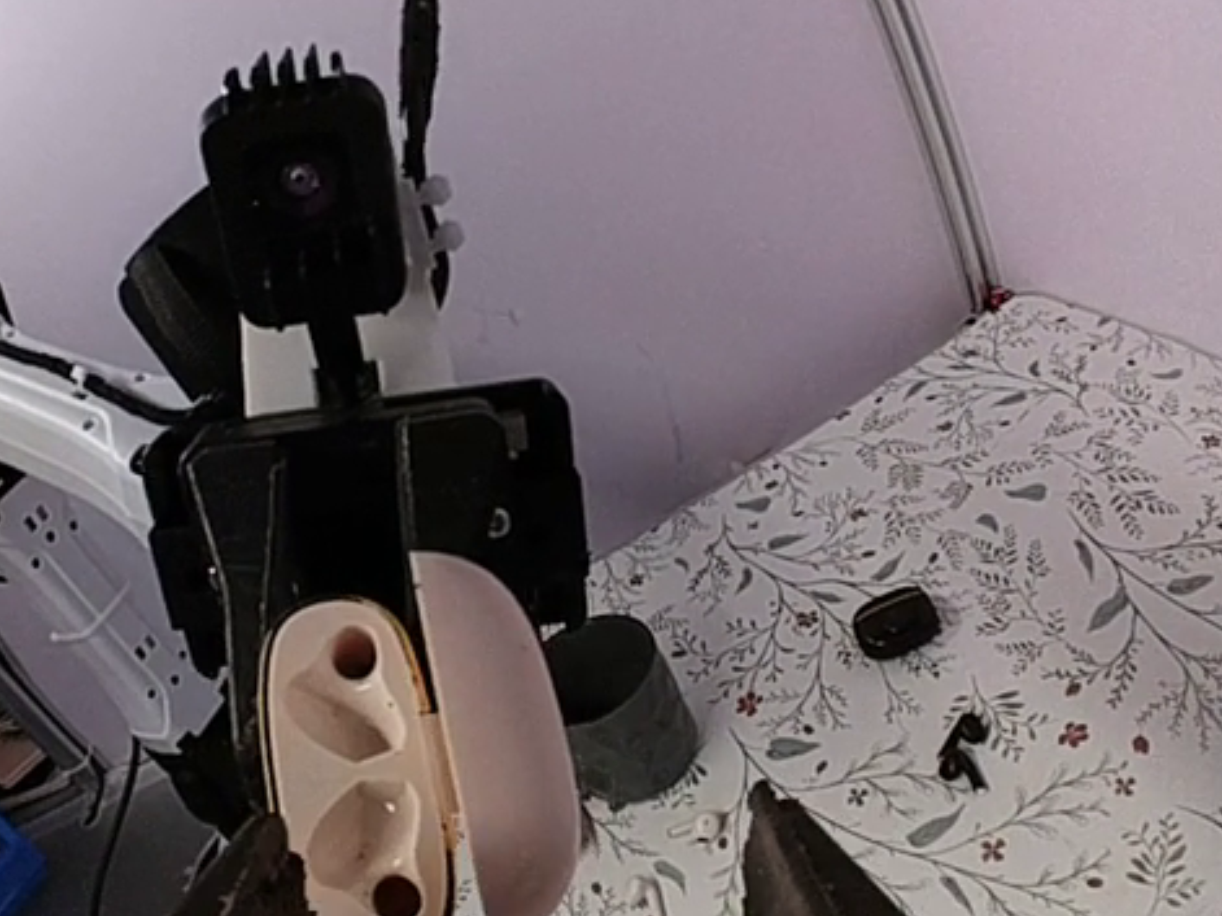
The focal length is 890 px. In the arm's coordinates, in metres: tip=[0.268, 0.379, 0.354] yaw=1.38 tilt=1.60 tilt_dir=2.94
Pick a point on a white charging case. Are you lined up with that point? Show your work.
White charging case: pixel (390, 766)
Where the gripper would land if lowered straight down: (523, 849)
Gap right in the image ≈ -0.013 m
Gap up in the image ≈ 0.010 m
Image right, in the arm's axes = (cos(yaw), sin(yaw)) = (cos(1.38), sin(1.38)) = (0.190, 0.982)
Image up, in the arm's axes = (-sin(yaw), cos(yaw)) = (-0.982, 0.190)
Move = gap right × image right + gap up × image up = -0.013 × (0.190, 0.982) + 0.010 × (-0.982, 0.190) = (-0.012, -0.011) m
Goal = tip + move = (0.268, 0.379) + (-0.012, -0.011) = (0.256, 0.368) m
Distance to move = √((-0.012)² + (-0.011)²) = 0.016 m
Lined up (within 0.02 m)? 0.016 < 0.02, so yes
